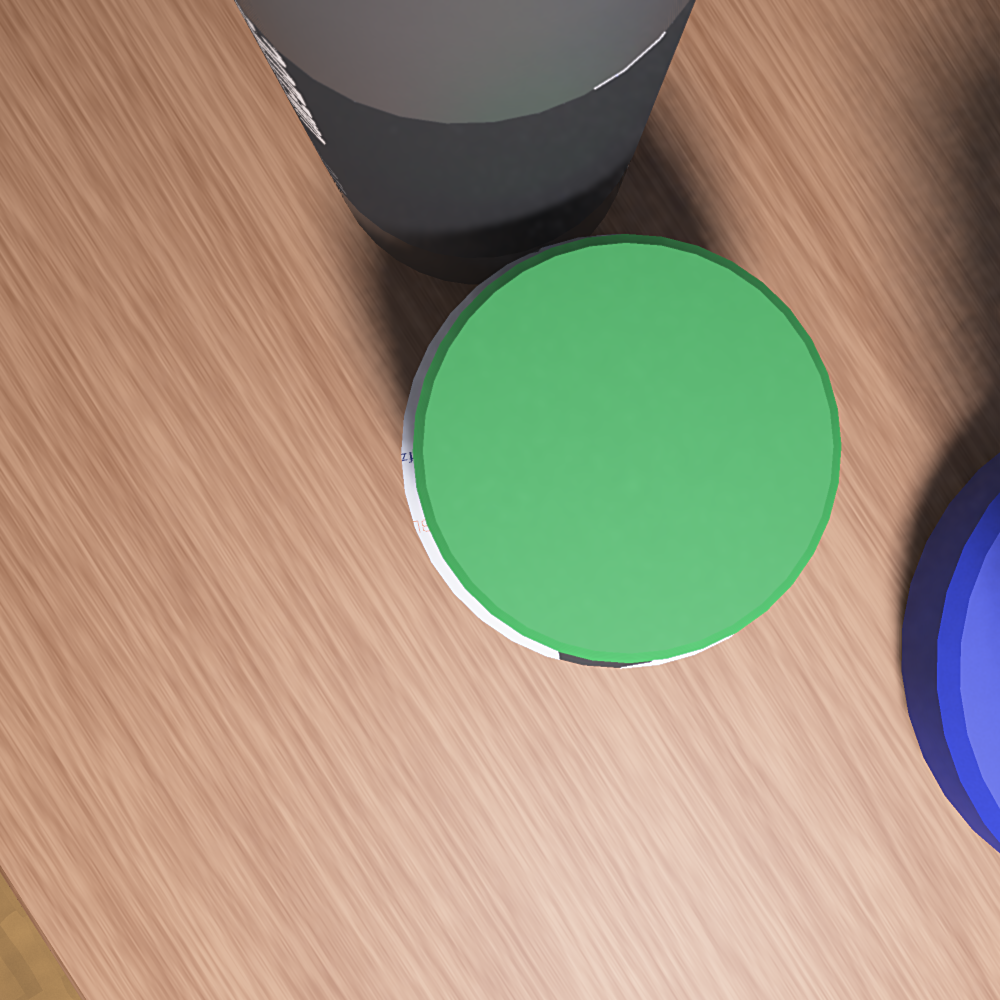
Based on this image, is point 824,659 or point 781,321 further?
point 824,659

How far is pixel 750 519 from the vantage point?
242 mm

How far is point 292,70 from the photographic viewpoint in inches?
7.58

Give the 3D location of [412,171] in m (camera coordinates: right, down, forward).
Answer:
(-0.014, -0.054, 0.220)

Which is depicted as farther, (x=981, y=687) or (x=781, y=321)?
(x=981, y=687)

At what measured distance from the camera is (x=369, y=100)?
0.184m

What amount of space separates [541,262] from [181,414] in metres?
0.132

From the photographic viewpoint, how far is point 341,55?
6.55 inches

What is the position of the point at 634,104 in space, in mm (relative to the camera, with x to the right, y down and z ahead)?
(22, -64, 217)

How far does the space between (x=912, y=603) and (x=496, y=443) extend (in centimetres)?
14.0

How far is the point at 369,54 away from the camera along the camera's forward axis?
0.162 meters

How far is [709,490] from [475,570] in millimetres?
45

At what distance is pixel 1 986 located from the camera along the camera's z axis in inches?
39.51

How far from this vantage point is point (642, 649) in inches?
9.54

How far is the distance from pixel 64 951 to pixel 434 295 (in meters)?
0.191

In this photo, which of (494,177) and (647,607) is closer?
(494,177)

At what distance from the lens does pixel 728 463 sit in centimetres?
24.2
